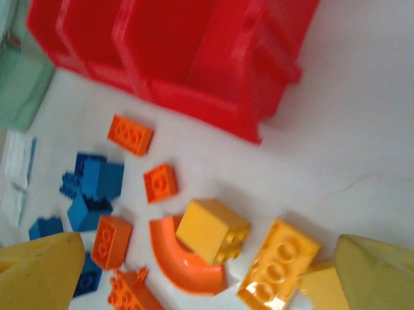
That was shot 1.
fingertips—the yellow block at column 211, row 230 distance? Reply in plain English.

That's about 85 mm.

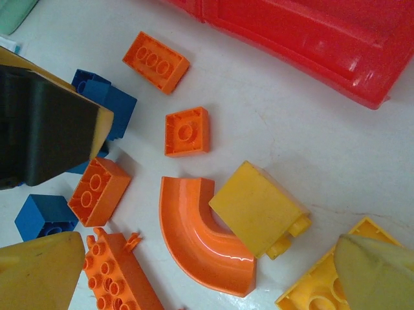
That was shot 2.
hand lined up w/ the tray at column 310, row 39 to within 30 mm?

nope

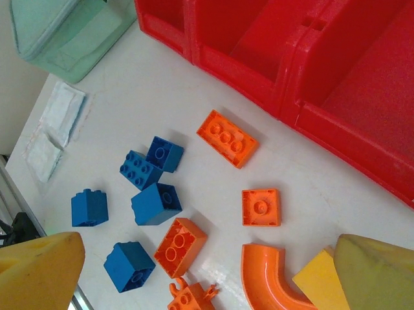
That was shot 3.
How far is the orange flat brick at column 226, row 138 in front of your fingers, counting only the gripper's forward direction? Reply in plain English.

171 mm ahead.

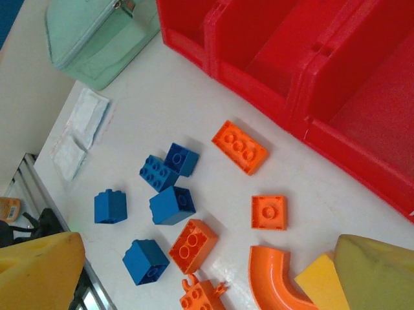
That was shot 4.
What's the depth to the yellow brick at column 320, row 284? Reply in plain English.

184 mm from the camera.

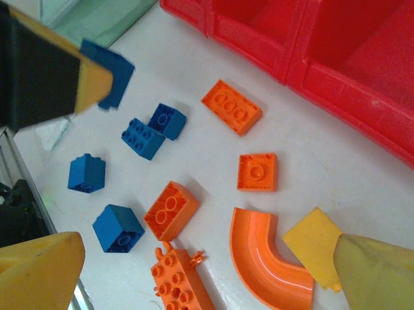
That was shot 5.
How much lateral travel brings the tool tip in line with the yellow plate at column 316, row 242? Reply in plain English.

Roughly 67 mm right.

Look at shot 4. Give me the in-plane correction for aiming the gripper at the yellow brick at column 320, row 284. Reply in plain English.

I'd say 82 mm right and 95 mm down.

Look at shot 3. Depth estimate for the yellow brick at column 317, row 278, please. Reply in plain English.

Depth: 170 mm.

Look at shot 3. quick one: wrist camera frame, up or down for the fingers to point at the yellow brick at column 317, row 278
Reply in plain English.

Direction: down.

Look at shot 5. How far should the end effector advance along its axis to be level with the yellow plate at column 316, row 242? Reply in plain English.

Looks like 48 mm.

